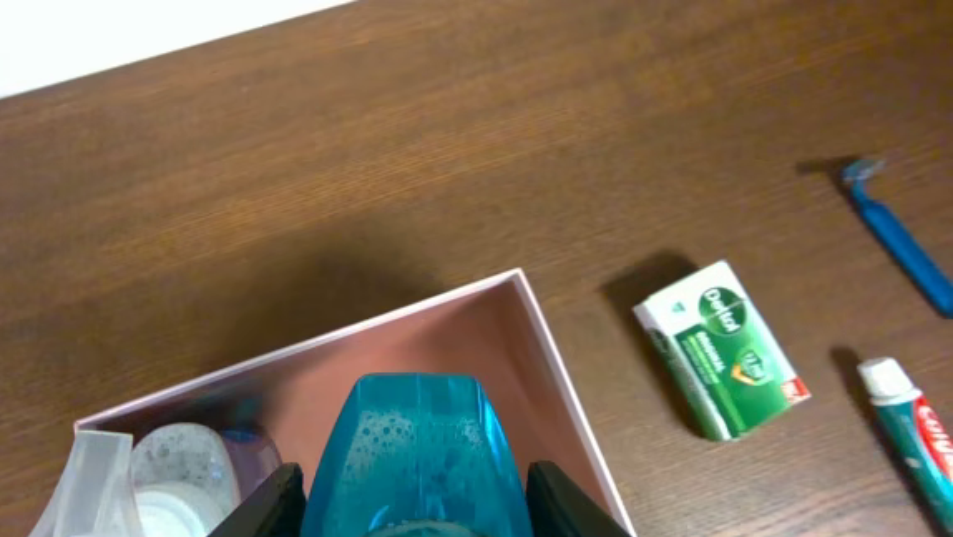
Query: For someone facing the lens head-on, which arm, left or right, would have to reach across their body to touch the green soap pack?
Result: right
Query: To centre the green soap pack by extending the frame, which side should I extend, left or right?
Result: right
